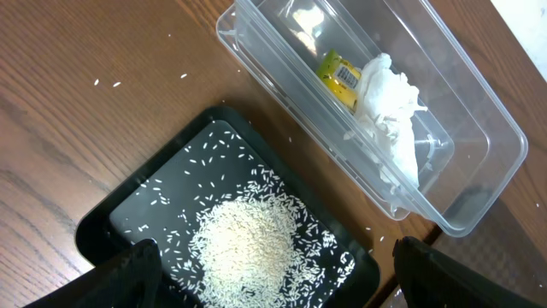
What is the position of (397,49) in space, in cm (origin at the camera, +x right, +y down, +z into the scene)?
(14.3, -12.3, 32.2)

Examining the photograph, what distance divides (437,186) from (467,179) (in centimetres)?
4.8

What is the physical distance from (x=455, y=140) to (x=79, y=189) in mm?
440

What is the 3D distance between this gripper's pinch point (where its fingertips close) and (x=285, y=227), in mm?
234

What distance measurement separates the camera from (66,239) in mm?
271

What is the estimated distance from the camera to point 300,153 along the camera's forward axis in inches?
13.02

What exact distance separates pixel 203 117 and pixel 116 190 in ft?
0.36

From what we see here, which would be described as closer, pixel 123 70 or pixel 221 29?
pixel 123 70

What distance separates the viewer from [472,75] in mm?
275

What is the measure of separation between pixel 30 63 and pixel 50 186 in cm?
12.0

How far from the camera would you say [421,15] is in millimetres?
267

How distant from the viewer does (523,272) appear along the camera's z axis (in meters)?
0.42

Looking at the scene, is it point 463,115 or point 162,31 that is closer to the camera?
point 162,31

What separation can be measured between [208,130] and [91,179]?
12.6cm

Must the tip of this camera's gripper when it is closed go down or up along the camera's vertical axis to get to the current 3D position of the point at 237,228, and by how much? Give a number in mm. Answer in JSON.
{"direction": "down", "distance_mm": 48}

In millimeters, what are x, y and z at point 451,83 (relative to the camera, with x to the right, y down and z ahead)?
(192, -78, 300)

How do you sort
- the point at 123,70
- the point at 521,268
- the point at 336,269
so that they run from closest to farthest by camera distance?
the point at 123,70 → the point at 336,269 → the point at 521,268

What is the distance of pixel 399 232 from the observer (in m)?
0.36

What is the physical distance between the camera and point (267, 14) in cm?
32.0

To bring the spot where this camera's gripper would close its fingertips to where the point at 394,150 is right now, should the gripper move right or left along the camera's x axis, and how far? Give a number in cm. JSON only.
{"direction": "right", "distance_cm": 12.5}

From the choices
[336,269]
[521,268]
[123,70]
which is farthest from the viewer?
[521,268]

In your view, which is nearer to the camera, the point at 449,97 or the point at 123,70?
the point at 123,70

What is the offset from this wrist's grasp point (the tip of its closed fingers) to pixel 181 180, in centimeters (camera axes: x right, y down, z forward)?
(-9.9, -0.6, 20.0)

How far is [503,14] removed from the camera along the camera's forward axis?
41.3cm

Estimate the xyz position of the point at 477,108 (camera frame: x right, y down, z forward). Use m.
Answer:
(0.218, -0.050, 0.296)

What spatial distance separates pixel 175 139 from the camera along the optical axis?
0.29m

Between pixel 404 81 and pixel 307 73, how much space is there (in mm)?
150
